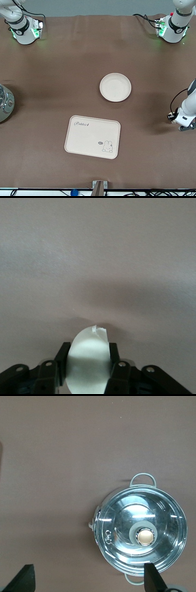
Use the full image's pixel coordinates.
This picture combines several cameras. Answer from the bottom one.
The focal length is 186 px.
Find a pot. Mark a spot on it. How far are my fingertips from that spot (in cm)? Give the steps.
Where the fingertips would meet: at (89, 566), depth ~ 16.4 cm
Pot: at (141, 534), depth ~ 44.2 cm
Forward = object depth - fingertip depth = 44.2 - 16.4 = 27.8 cm
Right of the fingertips ~ 10.5 cm
Down from the fingertips ~ 2.5 cm
Straight-line distance = sqrt(forward**2 + right**2 + down**2) = sqrt(27.8**2 + 10.5**2 + 2.5**2) = 29.8 cm
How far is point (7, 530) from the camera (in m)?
0.632
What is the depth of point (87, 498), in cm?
62.0
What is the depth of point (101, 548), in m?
0.508
